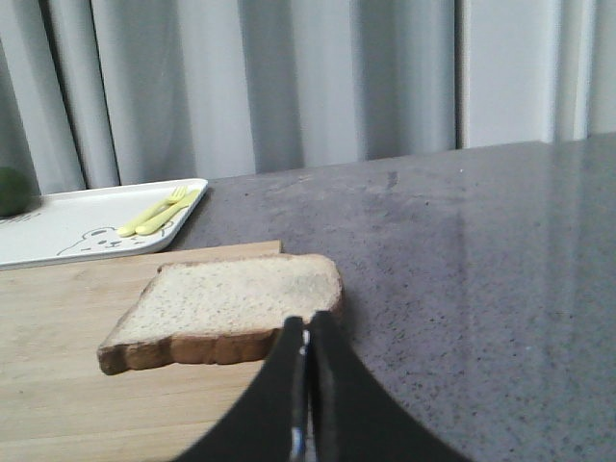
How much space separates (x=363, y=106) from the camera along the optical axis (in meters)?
0.754

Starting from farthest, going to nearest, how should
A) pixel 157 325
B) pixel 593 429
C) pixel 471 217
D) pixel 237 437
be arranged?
pixel 471 217, pixel 157 325, pixel 593 429, pixel 237 437

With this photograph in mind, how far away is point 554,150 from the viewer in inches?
26.67

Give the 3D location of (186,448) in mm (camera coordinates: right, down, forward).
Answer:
(-53, 101, 213)

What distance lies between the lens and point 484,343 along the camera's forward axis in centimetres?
28.2

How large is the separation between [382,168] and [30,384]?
0.534 metres

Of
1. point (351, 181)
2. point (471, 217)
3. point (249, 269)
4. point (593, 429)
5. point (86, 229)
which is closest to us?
point (593, 429)

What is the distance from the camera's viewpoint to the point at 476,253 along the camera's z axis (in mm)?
396

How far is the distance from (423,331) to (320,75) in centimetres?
55.2

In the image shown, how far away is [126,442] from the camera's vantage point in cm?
22.0

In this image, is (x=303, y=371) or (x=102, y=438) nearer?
(x=303, y=371)

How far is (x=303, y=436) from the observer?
0.067 metres

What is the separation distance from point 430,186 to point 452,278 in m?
0.249

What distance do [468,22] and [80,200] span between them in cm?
62.5

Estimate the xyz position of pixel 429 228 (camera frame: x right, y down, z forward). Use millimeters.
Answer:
(121, 8, 461)

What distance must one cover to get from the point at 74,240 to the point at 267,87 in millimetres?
377

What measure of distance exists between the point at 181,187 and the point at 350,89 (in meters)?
0.301

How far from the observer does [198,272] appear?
0.346 metres

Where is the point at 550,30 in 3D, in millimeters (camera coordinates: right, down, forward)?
(348, -269, 679)

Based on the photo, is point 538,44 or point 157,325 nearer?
point 157,325

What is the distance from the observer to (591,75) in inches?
27.19

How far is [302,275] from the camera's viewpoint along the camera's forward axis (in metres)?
0.322
